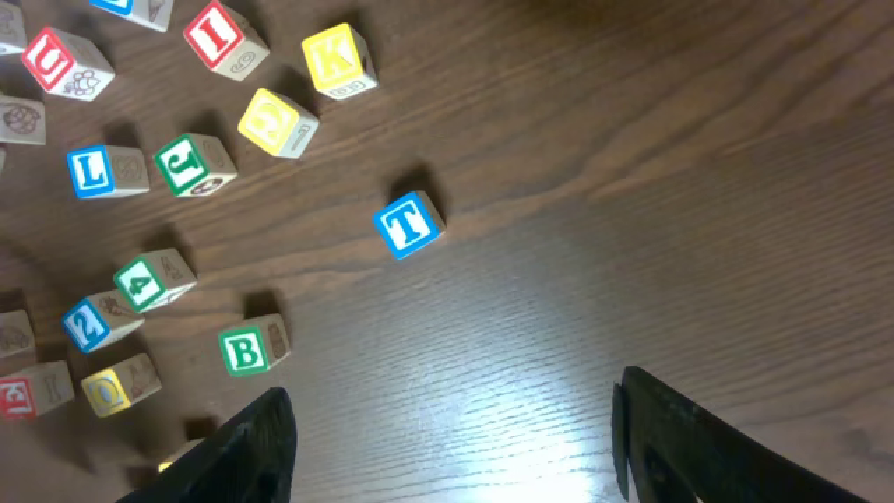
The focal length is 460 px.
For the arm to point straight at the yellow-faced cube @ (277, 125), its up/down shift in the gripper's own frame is 27 mm up.
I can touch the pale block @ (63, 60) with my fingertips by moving 240 mm to the left, 62 mm up and 232 mm forward.
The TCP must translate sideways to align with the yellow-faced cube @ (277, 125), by 99 mm to the left.
